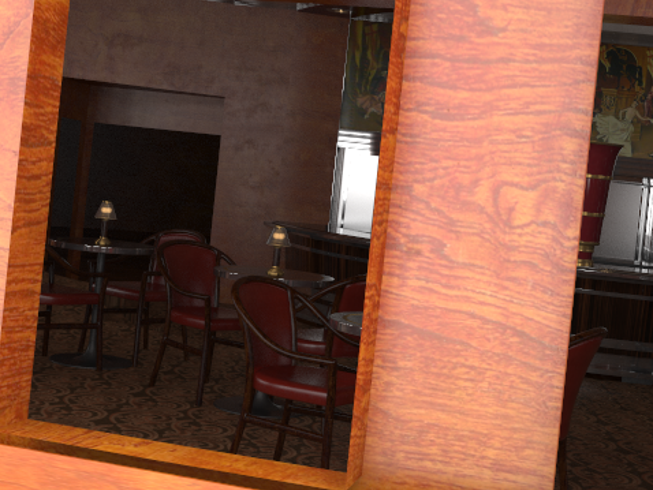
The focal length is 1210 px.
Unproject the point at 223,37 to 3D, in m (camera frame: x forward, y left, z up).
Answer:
(14.30, 1.23, 2.47)

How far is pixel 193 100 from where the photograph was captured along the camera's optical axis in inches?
586

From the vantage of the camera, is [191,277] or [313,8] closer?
[191,277]

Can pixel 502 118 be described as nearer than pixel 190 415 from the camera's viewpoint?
Yes

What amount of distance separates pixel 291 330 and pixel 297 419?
1.19m

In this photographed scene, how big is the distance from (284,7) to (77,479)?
12.1 meters

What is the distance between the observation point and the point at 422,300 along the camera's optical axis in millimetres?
2684

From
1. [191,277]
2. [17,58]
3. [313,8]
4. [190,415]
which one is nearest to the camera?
[17,58]

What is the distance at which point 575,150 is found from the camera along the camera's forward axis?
2.60 metres

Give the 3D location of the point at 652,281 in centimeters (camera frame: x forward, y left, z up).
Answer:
(1144, -308, -35)

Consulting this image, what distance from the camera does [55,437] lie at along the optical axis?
9.17 ft

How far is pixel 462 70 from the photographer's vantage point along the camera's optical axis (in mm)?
2644

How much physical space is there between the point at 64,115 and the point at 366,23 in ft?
12.3

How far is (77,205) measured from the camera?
15007 mm

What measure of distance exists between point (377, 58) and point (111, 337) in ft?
23.3

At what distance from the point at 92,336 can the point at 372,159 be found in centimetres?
787

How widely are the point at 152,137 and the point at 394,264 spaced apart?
24.6 m

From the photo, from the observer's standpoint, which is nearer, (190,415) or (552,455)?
(552,455)

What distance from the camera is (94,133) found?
26058mm

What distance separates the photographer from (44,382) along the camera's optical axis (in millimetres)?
6561

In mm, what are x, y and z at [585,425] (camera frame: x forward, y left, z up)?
(6920, -1470, -1021)

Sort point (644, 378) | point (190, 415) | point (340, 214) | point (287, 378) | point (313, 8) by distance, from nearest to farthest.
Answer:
point (287, 378) → point (190, 415) → point (644, 378) → point (313, 8) → point (340, 214)

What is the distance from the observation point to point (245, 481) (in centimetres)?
280
